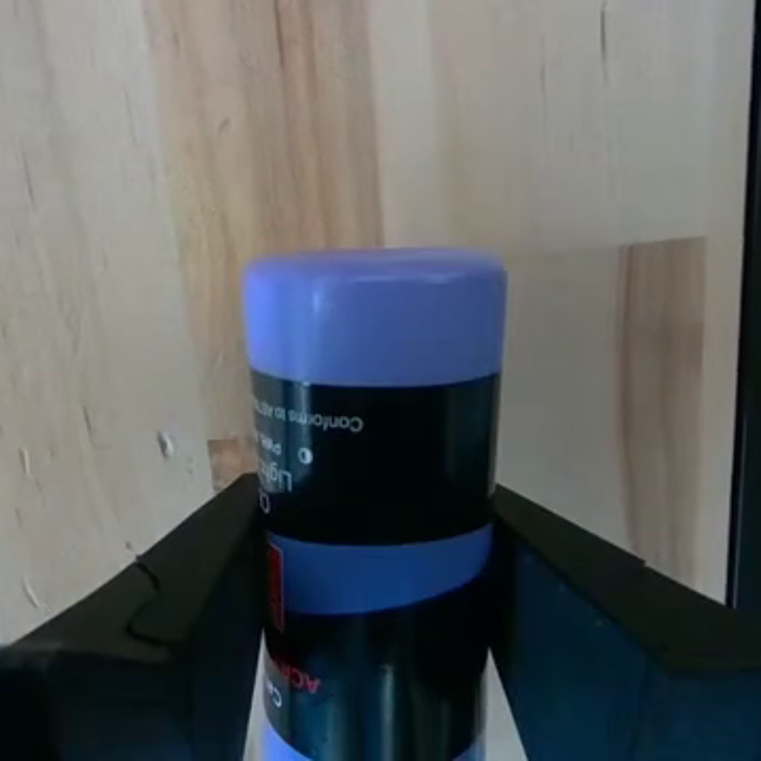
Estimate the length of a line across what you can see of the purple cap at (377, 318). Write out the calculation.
Actual size ≈ 3.1 cm
Edge pixels: (246, 318), (504, 318)
Size in the image = 504 - 246 = 258 px
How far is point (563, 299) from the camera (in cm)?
11.9
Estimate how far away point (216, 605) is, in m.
0.070
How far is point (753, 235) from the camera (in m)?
0.118
